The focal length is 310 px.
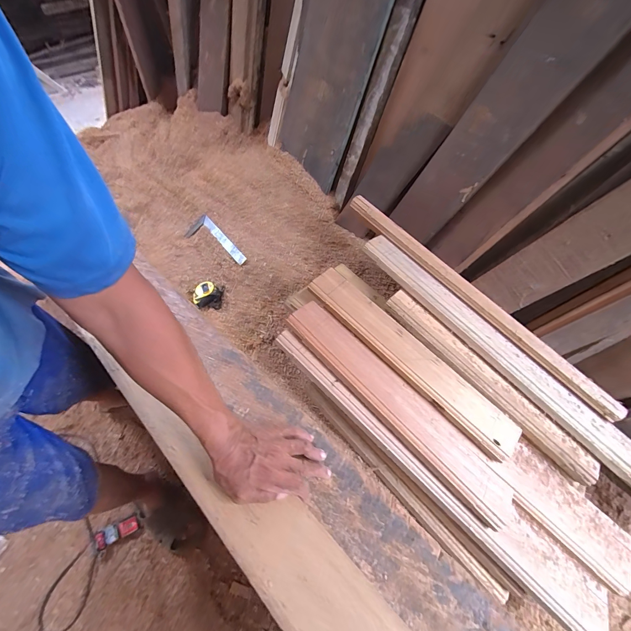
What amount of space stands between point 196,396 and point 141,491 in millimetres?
654

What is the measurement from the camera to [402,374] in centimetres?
61.9

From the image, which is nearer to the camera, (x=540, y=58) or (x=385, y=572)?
(x=385, y=572)

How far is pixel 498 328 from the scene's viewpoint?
0.662 meters

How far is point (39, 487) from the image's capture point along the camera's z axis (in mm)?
506

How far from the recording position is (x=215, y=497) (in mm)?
422

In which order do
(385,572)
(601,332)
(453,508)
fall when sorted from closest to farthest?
(385,572), (453,508), (601,332)

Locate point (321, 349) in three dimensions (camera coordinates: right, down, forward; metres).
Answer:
(0.012, 0.065, 0.592)

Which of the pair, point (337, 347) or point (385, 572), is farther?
point (337, 347)

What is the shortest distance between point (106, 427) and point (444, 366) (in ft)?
3.910

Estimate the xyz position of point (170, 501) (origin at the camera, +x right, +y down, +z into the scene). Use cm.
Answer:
(-46.0, 59.1, 97.4)

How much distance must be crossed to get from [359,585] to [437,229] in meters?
0.717

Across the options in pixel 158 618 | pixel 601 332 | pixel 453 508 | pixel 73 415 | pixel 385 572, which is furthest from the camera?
pixel 73 415

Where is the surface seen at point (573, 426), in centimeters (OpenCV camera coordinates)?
(48.7, 20.9, 58.1)

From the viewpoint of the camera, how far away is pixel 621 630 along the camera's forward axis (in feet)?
1.958

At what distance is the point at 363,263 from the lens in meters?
0.913

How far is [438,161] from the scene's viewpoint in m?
0.720

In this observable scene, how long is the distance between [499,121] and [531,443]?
621 mm

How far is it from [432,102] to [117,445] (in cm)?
138.3

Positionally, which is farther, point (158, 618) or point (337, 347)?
point (158, 618)

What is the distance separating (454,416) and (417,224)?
18.93 inches

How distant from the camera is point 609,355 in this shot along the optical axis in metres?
0.623

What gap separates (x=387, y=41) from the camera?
2.314ft
